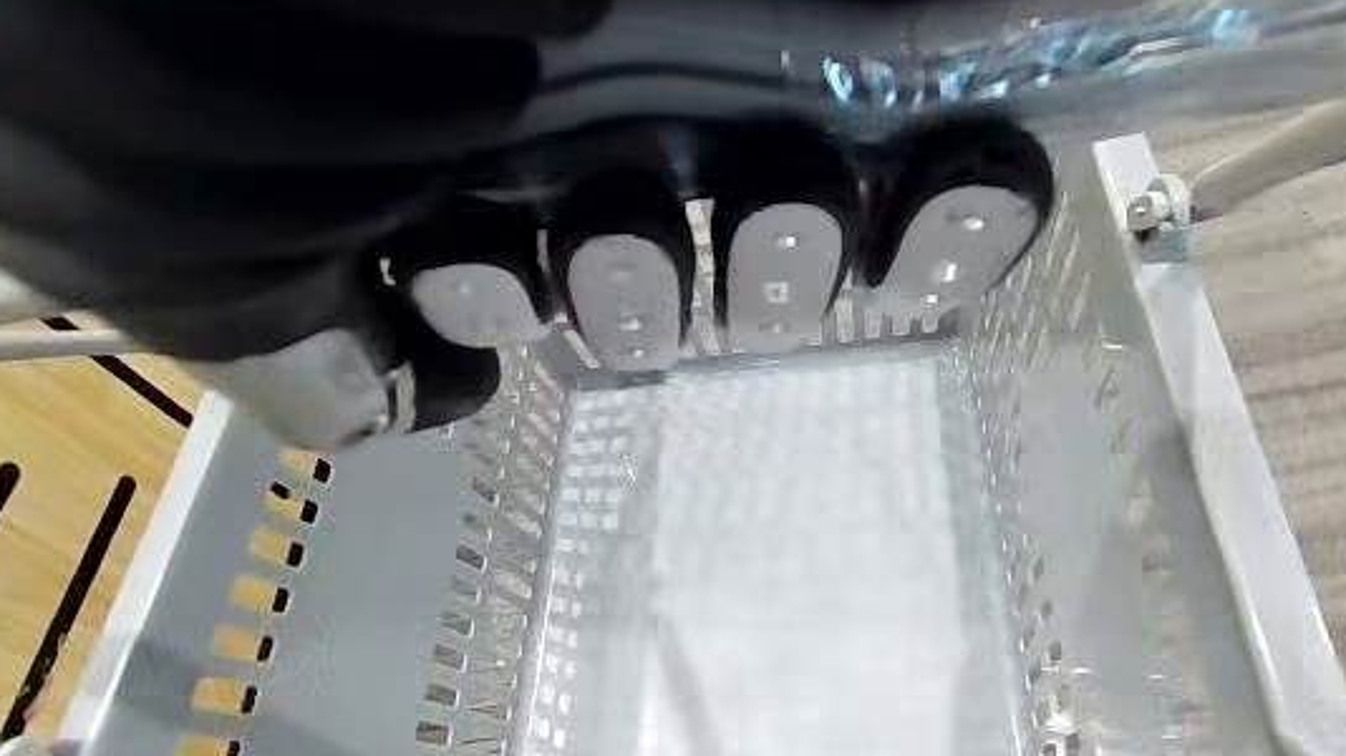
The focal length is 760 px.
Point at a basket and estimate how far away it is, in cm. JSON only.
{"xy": [840, 558], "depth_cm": 34.7}
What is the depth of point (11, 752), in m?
0.149
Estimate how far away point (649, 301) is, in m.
0.085
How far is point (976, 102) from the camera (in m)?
0.072
